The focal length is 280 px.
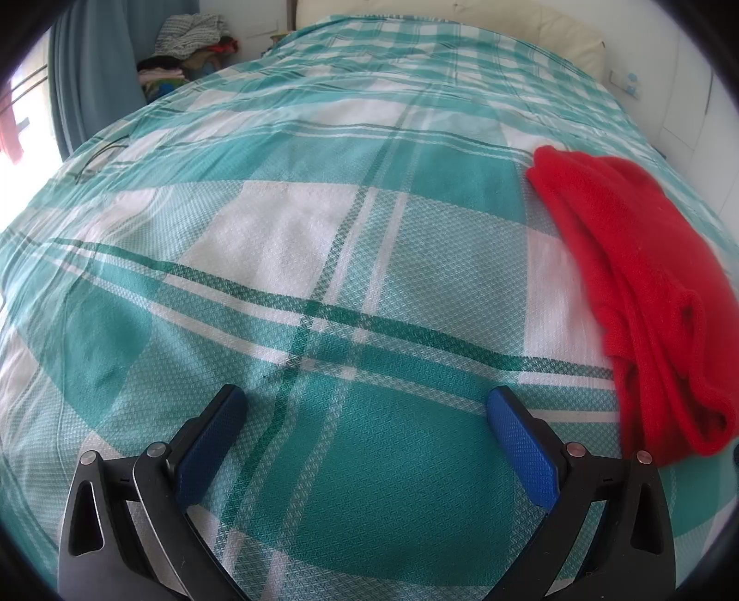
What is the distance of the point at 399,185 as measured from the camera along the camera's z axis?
0.150m

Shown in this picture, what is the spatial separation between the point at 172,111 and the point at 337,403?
0.598 m

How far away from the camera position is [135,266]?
12.2 centimetres

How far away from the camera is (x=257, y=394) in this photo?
88 millimetres

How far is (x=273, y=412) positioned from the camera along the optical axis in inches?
3.33

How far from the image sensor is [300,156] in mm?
173

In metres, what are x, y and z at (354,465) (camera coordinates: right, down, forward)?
(-0.003, 0.046, 0.074)

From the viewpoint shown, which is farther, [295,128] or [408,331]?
[295,128]

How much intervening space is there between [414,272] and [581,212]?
106 mm

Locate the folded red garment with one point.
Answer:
(647,296)

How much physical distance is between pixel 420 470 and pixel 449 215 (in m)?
0.118

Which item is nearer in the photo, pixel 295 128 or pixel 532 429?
pixel 532 429

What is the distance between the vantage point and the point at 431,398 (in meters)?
0.087

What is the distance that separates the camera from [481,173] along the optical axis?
0.159m

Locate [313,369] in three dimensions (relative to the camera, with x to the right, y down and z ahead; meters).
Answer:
(-0.017, 0.021, 0.092)

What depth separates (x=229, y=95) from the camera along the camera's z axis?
1.193 ft

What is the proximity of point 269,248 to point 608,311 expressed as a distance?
6.63 inches

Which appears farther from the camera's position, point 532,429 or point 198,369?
point 198,369
